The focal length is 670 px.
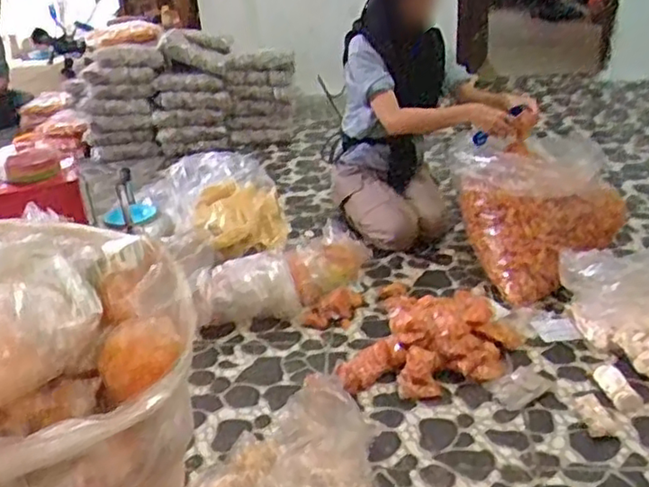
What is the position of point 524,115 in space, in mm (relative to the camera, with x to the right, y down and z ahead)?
(476, -304, 1606)

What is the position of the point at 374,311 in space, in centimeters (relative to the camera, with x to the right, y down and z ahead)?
(13.0, 17.4, 173.8)

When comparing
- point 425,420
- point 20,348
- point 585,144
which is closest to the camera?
point 20,348

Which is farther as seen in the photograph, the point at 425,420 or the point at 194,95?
the point at 194,95

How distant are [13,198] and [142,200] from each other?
40.4 centimetres

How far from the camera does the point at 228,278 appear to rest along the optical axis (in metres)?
1.628

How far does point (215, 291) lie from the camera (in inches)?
63.82

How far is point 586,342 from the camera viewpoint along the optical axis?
1.472 meters

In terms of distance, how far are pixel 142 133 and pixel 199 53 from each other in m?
0.408

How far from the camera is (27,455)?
0.707 metres

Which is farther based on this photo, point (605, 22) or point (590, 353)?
point (605, 22)

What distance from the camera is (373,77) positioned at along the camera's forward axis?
174.1cm

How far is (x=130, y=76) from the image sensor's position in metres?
2.714

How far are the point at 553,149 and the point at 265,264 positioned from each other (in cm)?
83.8

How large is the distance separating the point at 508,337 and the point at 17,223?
105.5 cm

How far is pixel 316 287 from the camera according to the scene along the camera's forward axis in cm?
168.4

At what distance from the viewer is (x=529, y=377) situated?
140.1 centimetres

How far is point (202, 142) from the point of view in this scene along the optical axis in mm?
2841

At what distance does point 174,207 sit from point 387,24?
0.813 m

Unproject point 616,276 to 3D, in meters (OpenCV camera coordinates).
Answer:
(0.556, 0.063, 1.285)

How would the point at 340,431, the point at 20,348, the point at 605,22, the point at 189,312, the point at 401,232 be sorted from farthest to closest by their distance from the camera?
the point at 605,22 > the point at 401,232 > the point at 340,431 > the point at 189,312 > the point at 20,348

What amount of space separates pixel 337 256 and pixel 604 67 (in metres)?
1.485

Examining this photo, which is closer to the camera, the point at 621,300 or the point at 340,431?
the point at 340,431
